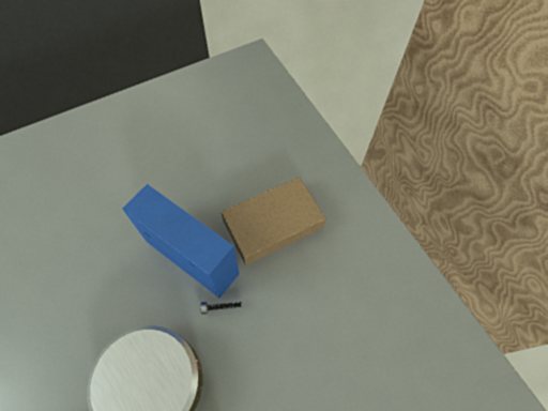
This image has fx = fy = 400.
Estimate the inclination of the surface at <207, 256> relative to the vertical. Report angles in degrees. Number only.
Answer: 90
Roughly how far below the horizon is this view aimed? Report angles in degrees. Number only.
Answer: 63
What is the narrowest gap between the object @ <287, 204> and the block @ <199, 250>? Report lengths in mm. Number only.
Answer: 10
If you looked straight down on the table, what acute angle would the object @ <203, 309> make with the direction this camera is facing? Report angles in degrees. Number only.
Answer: 83
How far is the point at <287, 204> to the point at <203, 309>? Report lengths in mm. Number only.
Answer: 125
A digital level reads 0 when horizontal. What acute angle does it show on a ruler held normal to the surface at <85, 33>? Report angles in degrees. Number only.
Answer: 0
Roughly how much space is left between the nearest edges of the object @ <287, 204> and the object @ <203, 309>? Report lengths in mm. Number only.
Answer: 36
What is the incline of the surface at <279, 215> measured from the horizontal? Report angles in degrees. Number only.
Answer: 0
